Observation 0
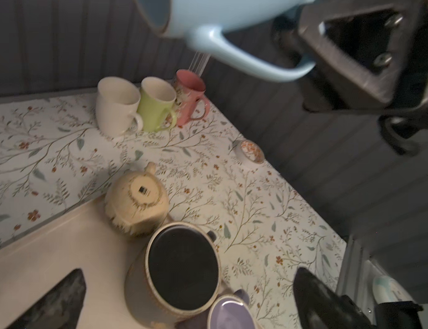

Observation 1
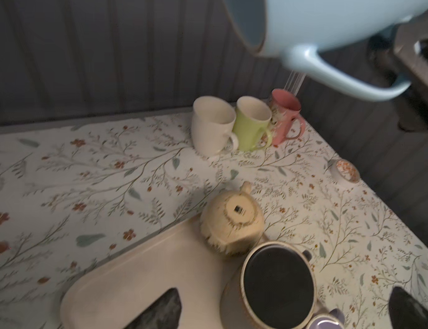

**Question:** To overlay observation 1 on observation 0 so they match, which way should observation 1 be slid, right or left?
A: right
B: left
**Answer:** B

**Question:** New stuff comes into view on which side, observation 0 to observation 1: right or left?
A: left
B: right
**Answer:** A

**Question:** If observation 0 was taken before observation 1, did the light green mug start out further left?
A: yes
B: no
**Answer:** A

